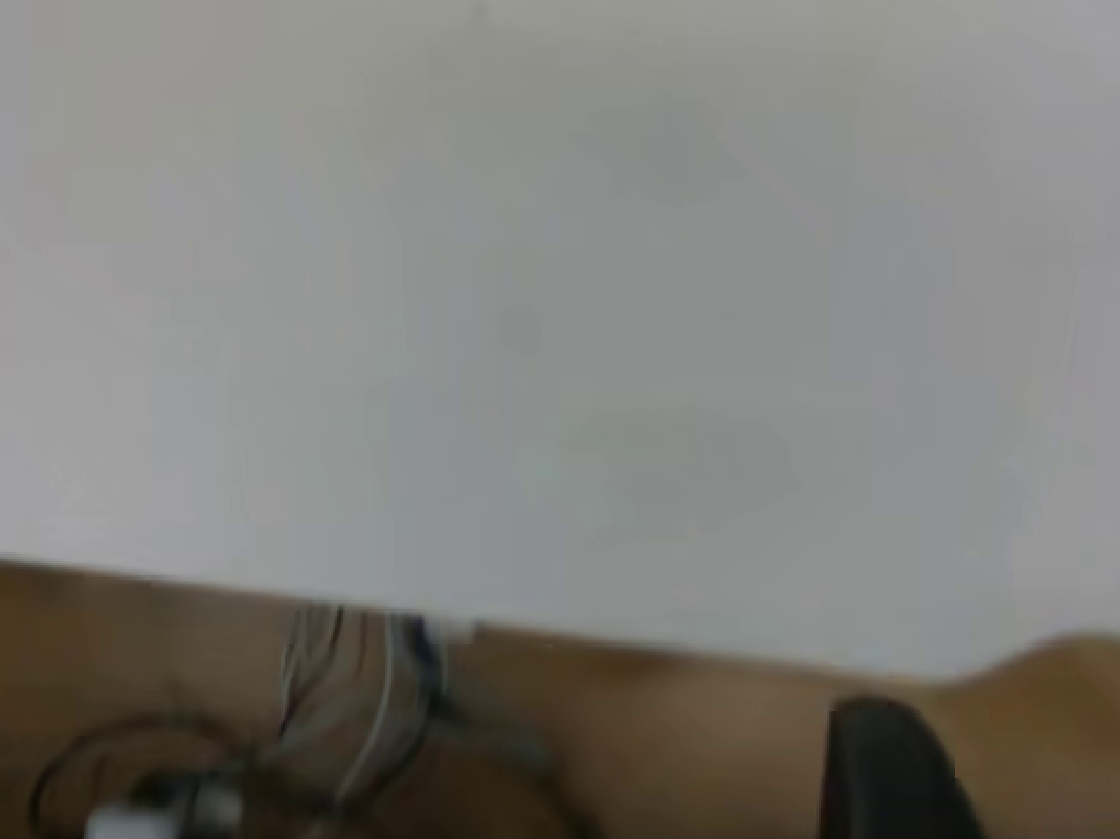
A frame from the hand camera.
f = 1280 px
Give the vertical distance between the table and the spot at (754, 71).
0.0 inches

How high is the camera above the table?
17.6 inches

